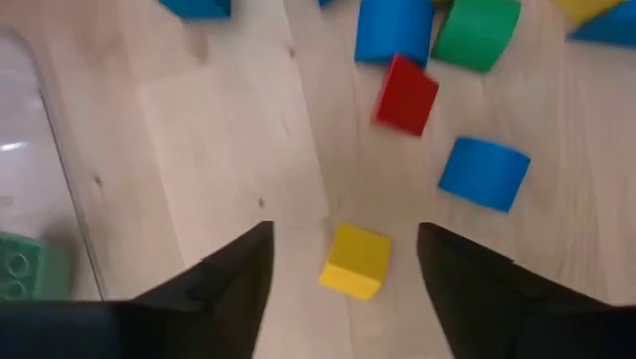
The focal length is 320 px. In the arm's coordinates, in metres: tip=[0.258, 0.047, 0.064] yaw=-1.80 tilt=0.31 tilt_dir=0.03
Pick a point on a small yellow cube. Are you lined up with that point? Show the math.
Small yellow cube: at (355, 262)
Going straight down, the gripper lands at: (349, 208)
Gap right in the picture ≈ 0.003 m
Gap up in the picture ≈ -0.027 m
Picture right, in the arm's axes = (cos(yaw), sin(yaw)) = (cos(-1.80), sin(-1.80)) = (-0.227, -0.974)
Picture up, in the arm's axes = (-sin(yaw), cos(yaw)) = (0.974, -0.227)
Move = gap right · picture right + gap up · picture up = 0.003 · (-0.227, -0.974) + (-0.027) · (0.974, -0.227) = (-0.027, 0.003) m
Target = tip + move = (0.258, 0.047) + (-0.027, 0.003) = (0.231, 0.050) m
Distance to move = √((-0.027)² + 0.003²) = 0.027 m
Lined up (within 0.02 m)? 0.027 ≥ 0.02, so no
